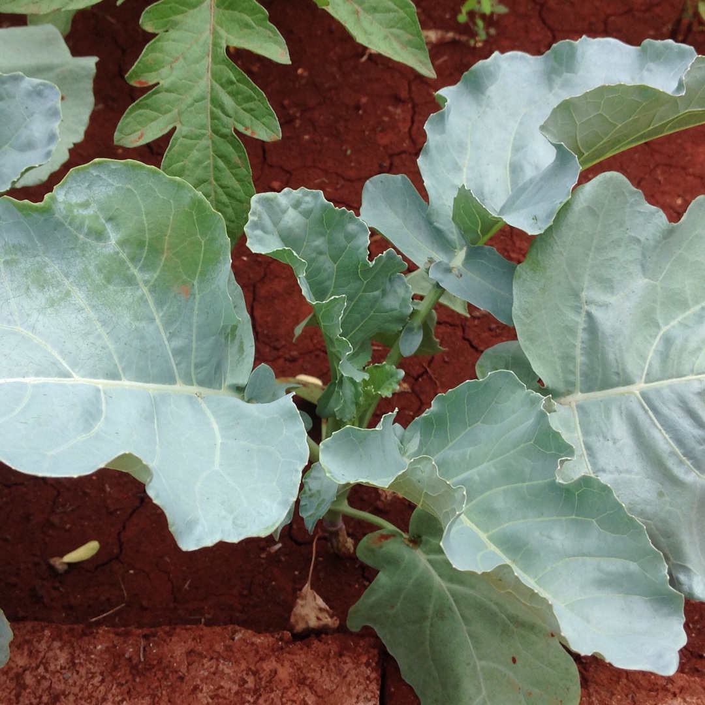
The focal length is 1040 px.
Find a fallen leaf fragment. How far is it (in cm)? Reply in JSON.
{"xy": [311, 609], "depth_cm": 65.1}
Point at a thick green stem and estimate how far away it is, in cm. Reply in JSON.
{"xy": [395, 350], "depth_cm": 63.8}
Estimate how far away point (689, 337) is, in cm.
57.4
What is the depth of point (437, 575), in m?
0.610
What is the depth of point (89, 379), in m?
0.515
